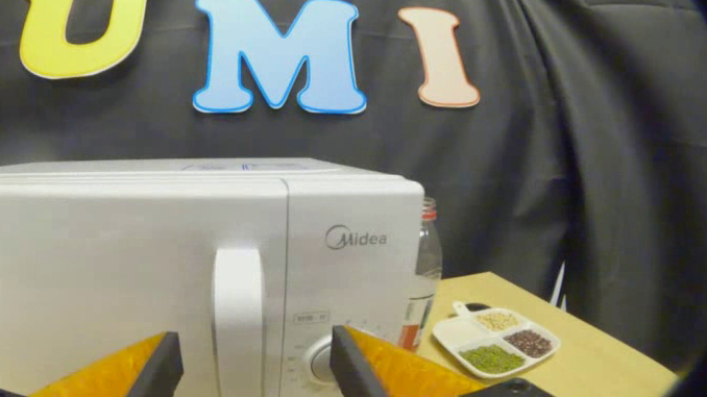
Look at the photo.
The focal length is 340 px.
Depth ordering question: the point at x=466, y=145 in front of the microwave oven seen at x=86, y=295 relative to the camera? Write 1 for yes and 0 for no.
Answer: 0
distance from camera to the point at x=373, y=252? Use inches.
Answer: 7 in
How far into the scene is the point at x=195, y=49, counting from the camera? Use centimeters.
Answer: 55 cm
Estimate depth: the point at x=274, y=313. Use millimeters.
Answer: 170 mm
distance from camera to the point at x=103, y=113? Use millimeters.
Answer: 478 mm
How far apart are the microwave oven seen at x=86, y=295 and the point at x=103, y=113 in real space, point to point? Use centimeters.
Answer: 54 cm
